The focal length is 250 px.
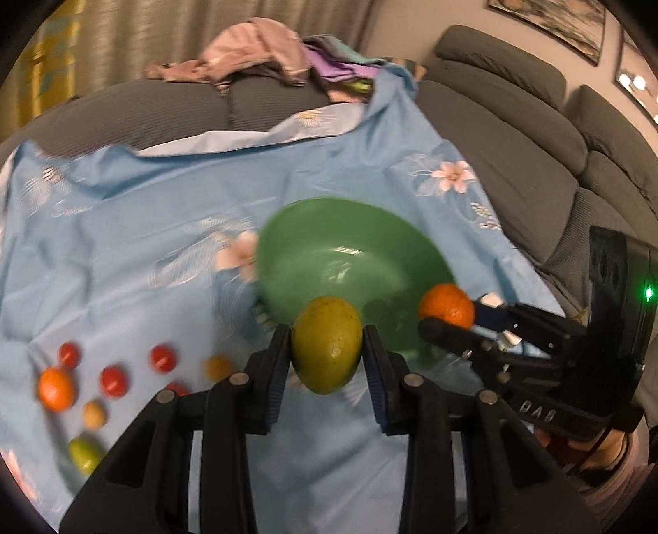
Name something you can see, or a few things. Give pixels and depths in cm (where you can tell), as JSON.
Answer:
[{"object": "yellow-green mango", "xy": [327, 343], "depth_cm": 10.0}, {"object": "small yellowish fruit", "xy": [93, 414]}, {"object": "green fruit", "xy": [84, 454]}, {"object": "grey sofa", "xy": [515, 135], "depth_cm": 57.8}]

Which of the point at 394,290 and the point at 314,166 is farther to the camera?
the point at 314,166

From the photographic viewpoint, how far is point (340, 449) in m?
0.159

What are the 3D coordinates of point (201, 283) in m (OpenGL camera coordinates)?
(-0.141, -0.016, -0.251)

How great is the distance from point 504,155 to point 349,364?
79.8cm

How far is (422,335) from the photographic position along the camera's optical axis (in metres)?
0.150

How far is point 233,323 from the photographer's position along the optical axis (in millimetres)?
227

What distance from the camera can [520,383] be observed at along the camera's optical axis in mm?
86

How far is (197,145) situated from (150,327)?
0.367 meters

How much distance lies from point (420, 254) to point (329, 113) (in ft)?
1.384

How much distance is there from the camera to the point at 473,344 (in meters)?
0.123

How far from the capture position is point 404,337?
26.7 cm

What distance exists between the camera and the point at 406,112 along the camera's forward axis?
23.46 inches

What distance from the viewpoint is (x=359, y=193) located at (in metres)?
0.485

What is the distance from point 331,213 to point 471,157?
54.7cm

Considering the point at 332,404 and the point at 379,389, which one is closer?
the point at 379,389

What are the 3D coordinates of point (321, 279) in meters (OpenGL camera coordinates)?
(-0.010, -0.013, -0.302)

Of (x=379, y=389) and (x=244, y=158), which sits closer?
(x=379, y=389)
